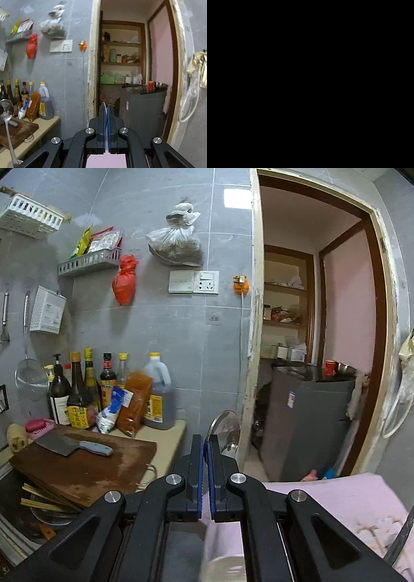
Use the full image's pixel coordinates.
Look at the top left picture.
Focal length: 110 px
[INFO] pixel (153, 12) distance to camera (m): 1.36
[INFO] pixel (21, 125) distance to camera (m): 0.44
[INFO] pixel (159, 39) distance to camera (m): 1.37
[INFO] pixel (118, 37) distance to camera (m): 1.99
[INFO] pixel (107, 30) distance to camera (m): 1.98
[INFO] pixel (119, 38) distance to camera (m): 1.99
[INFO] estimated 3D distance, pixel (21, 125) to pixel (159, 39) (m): 1.81
